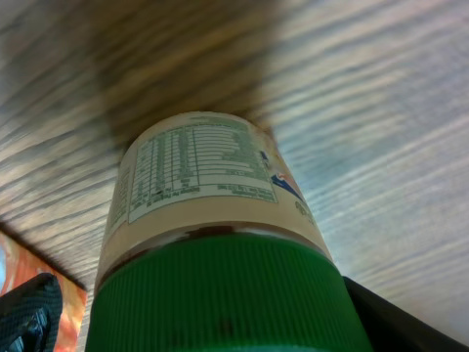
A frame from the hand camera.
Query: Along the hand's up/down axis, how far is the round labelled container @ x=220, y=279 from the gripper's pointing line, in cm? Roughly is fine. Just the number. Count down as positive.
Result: -3
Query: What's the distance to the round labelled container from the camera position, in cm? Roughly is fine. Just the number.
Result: 6
